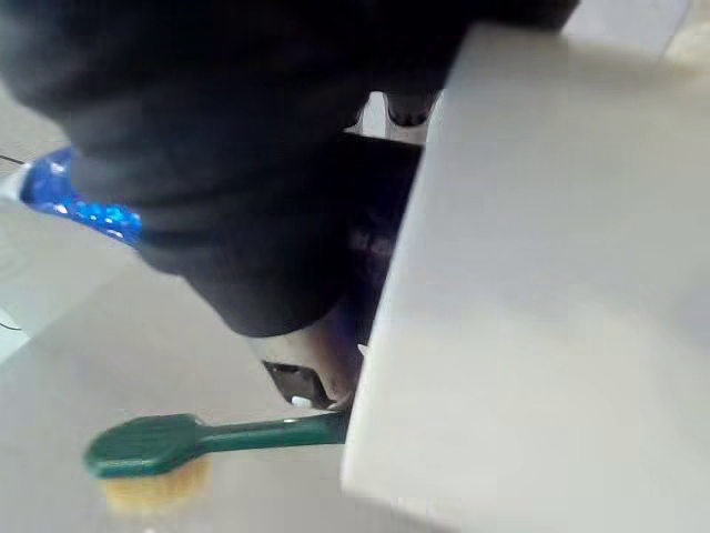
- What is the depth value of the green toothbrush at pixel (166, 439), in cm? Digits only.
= 10.4
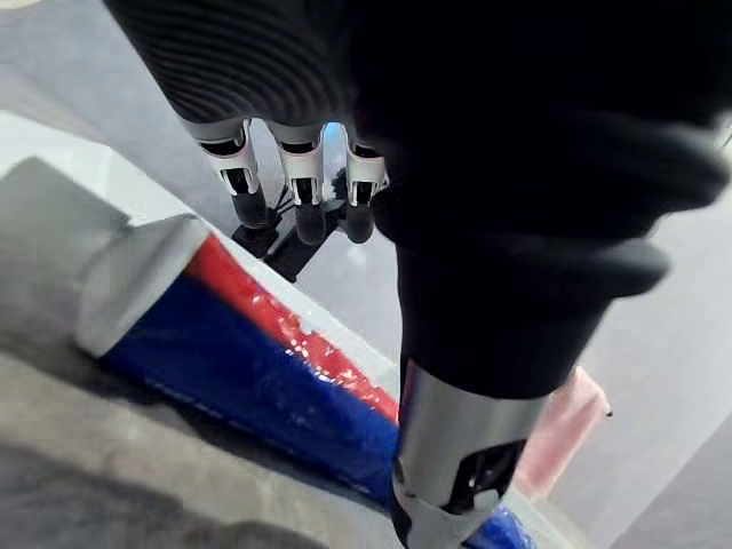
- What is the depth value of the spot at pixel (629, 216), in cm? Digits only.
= 4.7
